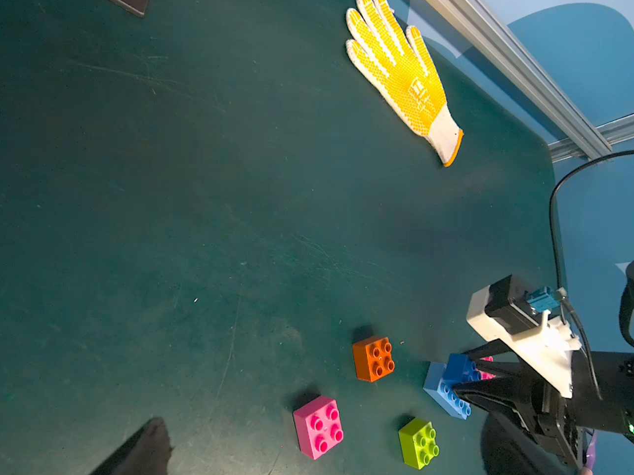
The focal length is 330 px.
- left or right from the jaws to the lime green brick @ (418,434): right
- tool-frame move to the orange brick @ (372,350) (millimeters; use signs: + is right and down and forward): +42, +145, +158
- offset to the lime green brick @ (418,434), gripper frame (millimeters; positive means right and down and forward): +91, +238, +143
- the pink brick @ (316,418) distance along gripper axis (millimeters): 102
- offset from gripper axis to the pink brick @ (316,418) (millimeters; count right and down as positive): -8, +153
